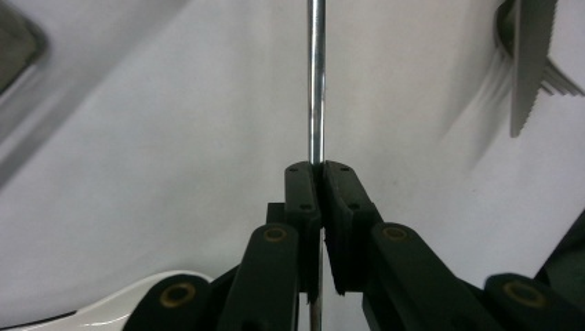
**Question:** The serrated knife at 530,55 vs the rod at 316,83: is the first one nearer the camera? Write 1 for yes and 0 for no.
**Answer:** 0

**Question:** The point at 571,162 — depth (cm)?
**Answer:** About 15.6 cm.

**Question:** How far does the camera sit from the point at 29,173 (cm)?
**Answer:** About 12.6 cm.

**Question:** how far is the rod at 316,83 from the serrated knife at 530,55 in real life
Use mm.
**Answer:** About 109 mm.

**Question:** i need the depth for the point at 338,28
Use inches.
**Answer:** About 5.7 in.

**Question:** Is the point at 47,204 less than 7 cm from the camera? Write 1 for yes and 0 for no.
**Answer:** 0

